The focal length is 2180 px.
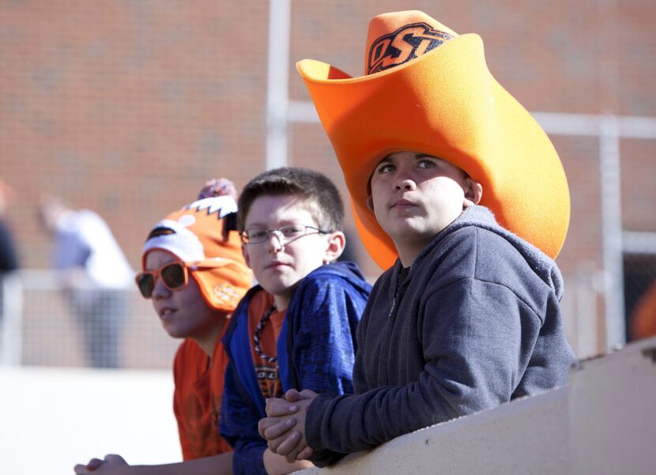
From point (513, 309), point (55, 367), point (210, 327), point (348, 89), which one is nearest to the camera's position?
point (513, 309)

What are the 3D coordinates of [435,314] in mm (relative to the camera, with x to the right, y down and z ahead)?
(234, 167, 4770)

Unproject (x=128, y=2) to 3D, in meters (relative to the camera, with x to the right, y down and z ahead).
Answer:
(-2.07, -2.43, 22.61)

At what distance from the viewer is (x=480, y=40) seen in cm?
550

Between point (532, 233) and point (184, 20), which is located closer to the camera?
point (532, 233)

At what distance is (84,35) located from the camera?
22672 mm

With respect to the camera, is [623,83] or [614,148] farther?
[623,83]

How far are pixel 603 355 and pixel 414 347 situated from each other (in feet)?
5.17

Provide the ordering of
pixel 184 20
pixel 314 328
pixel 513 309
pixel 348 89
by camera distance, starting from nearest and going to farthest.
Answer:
pixel 513 309
pixel 348 89
pixel 314 328
pixel 184 20

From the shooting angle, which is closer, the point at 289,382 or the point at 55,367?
the point at 289,382

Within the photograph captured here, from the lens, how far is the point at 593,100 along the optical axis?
23.2m

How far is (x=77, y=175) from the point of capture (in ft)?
73.4

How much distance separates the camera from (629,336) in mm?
17281

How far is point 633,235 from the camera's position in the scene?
61.0 ft

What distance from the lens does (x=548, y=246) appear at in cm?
586

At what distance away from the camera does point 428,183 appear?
5.37m

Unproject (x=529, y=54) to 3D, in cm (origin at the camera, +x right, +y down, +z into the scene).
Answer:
(218, -197, 2359)

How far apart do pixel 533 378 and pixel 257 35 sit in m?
18.3

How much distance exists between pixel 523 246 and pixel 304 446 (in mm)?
697

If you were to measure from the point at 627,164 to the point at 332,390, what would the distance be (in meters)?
16.2

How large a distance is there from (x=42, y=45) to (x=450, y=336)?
728 inches

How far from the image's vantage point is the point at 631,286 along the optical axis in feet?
59.2

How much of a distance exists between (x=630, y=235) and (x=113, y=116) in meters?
6.27
